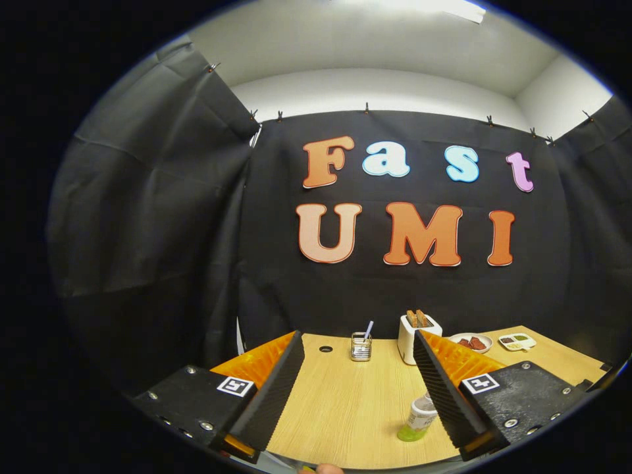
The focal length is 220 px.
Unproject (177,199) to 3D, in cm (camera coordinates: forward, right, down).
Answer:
(68.4, -53.6, -16.3)

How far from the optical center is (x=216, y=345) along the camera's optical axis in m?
0.81

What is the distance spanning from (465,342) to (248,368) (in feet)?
3.01

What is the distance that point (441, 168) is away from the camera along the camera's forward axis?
36.16 inches

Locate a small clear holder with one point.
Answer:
(361,345)

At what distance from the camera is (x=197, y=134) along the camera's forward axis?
71.2 cm

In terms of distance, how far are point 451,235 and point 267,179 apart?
99.0 centimetres

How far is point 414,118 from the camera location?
1003mm

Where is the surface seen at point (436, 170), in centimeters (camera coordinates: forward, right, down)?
(92.2, 59.3, -39.8)

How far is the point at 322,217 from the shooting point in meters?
1.03

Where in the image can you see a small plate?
(472, 342)

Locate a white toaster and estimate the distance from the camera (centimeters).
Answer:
[407,342], 59.6 centimeters

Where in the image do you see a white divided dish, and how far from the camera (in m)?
[517,341], 0.485 m

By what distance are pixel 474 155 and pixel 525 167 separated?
16.75 inches

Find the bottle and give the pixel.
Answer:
[417,419]

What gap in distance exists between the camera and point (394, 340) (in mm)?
789

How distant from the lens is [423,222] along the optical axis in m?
0.90

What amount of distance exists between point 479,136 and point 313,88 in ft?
4.01

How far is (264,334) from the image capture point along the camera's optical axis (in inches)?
39.85

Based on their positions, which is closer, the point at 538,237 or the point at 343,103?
the point at 538,237

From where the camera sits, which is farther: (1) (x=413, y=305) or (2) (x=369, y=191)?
(2) (x=369, y=191)

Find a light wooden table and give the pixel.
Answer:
[353,408]
